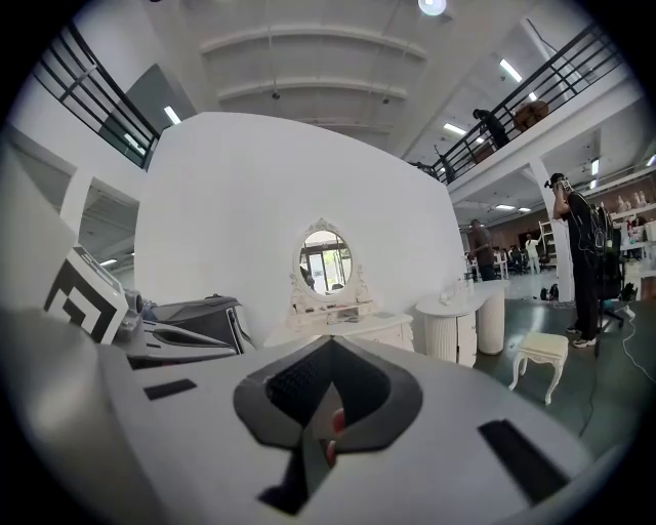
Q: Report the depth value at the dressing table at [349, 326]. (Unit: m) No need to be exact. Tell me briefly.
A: The distance between the lens and the dressing table at [349, 326] is 1.0 meters.
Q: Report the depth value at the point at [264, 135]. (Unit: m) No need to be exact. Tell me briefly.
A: The distance between the lens and the point at [264, 135] is 1.3 meters.
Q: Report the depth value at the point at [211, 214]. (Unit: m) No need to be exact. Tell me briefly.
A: The distance between the lens and the point at [211, 214] is 1.2 meters.
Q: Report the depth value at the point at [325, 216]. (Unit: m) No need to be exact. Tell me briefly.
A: The distance between the lens and the point at [325, 216] is 1.3 meters.
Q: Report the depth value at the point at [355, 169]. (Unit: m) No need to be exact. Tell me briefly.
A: The distance between the lens and the point at [355, 169] is 1.4 meters.
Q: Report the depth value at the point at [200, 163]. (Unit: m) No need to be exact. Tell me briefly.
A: The distance between the lens and the point at [200, 163] is 1.1 meters.
